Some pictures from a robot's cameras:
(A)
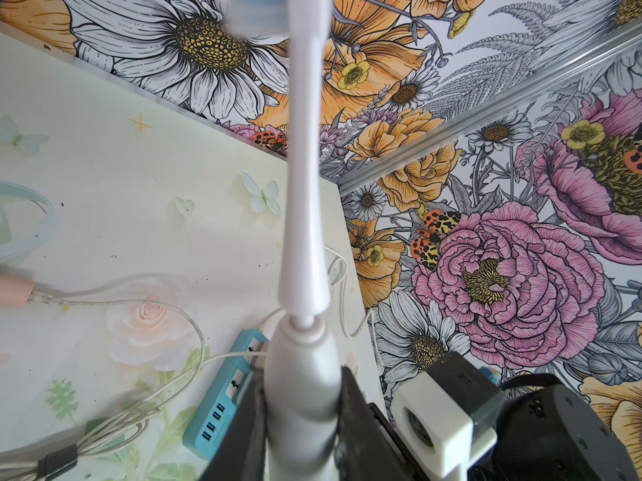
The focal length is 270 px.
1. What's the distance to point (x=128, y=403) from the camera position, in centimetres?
I'd estimate 29.9 cm.
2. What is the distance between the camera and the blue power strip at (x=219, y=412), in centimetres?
The depth is 34.9 cm.
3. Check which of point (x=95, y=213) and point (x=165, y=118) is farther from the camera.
Point (x=165, y=118), it's more distant.
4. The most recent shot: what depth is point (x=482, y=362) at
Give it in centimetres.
Maybe 66.1 cm.
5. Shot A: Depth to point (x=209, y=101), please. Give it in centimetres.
Roughly 49.4 cm.
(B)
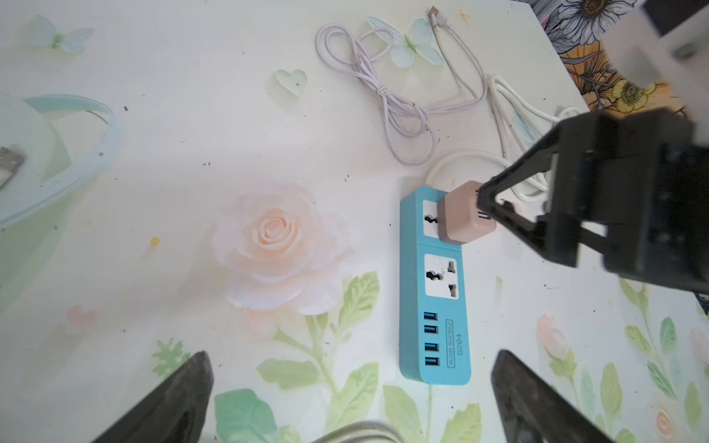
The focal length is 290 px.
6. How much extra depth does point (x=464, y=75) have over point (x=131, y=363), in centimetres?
Point (x=464, y=75) is 21.3 cm farther back.
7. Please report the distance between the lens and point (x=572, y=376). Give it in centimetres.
Somewhere near 31.0 cm.
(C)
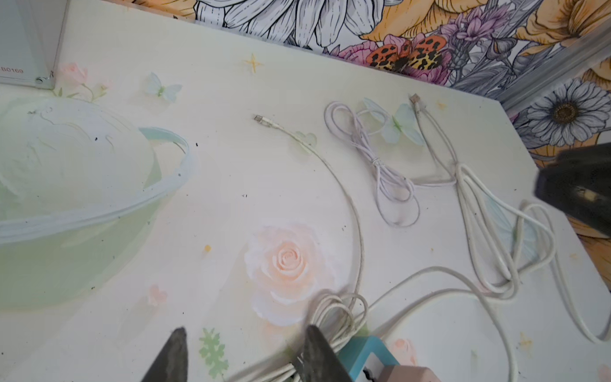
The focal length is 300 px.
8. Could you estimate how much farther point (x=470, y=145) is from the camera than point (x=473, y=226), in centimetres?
Around 10.2 cm, I think.
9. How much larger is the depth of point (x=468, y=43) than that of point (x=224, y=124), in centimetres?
My estimate is 25.3 cm.
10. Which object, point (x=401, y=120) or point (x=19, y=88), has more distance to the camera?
Point (x=401, y=120) sits farther back.
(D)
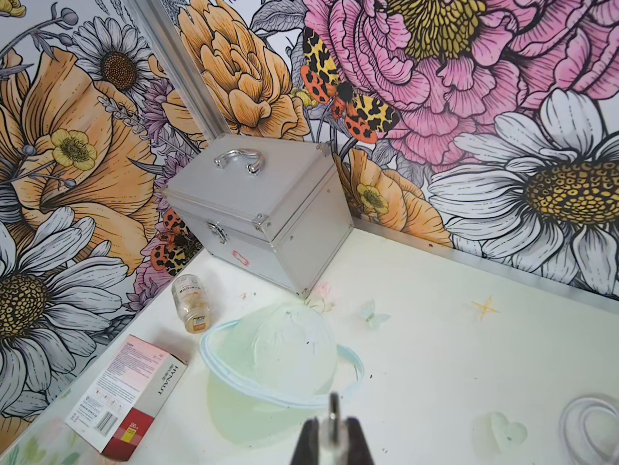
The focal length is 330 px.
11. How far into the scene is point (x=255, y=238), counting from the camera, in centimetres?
Around 44.2 cm.
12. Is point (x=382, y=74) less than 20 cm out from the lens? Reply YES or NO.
NO
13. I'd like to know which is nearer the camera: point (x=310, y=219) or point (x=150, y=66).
Point (x=310, y=219) is closer to the camera.
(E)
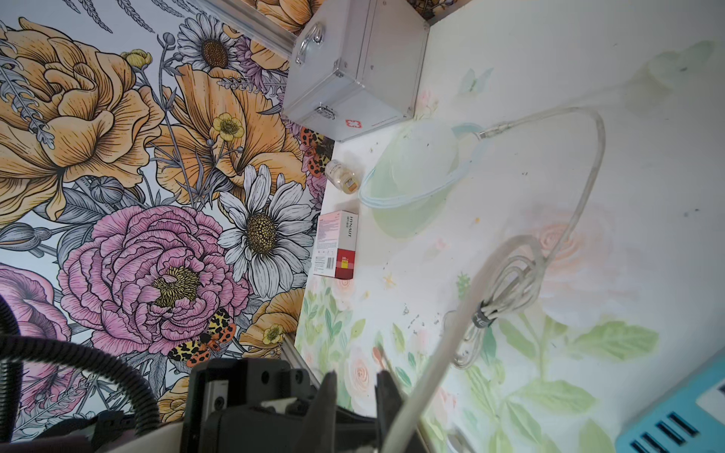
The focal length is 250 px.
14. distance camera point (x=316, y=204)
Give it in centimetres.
The depth is 75.2 cm.
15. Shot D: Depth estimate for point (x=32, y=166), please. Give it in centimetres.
It's roughly 51.9 cm from the lens.
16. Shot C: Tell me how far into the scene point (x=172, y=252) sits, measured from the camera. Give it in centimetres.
It's 26.3 cm away.
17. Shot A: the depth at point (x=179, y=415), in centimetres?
Roughly 33.8 cm from the viewpoint.
